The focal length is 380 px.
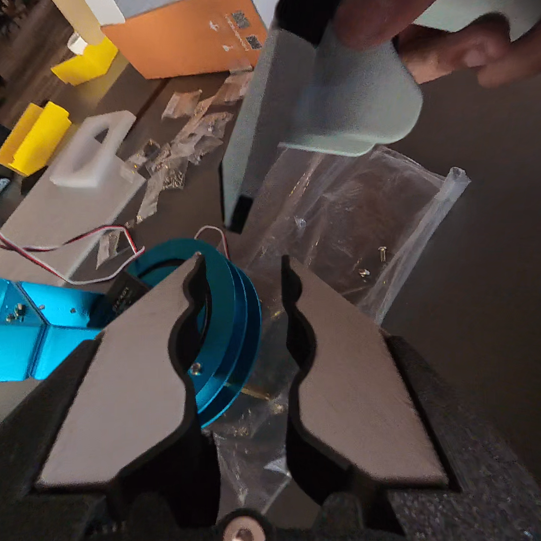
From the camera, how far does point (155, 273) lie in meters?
0.24

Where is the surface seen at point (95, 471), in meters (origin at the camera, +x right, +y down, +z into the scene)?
(-0.030, 0.034, 0.060)

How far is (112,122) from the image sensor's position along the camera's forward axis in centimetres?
52.7

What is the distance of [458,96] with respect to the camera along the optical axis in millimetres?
281

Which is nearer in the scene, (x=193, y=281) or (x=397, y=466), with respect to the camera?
(x=397, y=466)

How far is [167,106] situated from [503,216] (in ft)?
1.36

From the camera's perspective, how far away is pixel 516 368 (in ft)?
0.62

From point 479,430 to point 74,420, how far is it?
77 millimetres

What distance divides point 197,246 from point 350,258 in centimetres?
10.4

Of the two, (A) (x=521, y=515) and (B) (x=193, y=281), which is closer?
(A) (x=521, y=515)

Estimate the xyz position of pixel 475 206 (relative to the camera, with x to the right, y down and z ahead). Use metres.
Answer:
(0.122, -0.037, 0.238)

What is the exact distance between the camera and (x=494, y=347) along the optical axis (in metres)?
0.20

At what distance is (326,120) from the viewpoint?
0.14m

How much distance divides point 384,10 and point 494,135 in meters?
0.17

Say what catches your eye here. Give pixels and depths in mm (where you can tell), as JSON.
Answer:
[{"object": "bag", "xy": [349, 226], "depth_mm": 275}, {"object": "orange-and-white box", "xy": [189, 42], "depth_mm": 446}, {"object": "white foam block", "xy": [92, 153]}]

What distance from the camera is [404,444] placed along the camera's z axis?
0.07 metres

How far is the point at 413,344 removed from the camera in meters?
0.22
